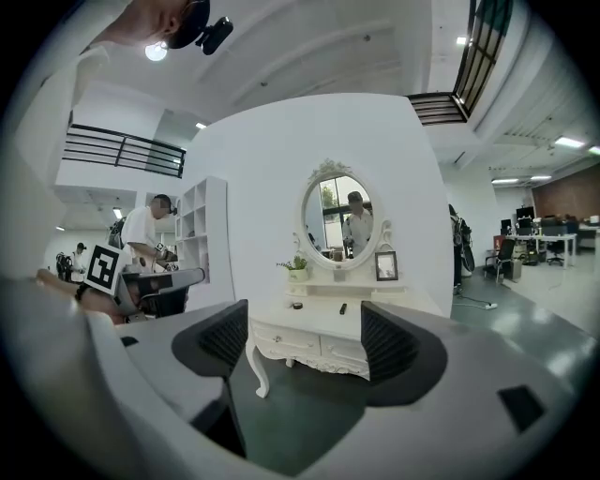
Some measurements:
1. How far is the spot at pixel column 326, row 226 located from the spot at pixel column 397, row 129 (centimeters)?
Close to 81.1 centimeters.
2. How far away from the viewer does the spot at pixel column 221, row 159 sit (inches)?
About 65.3 inches from the camera.
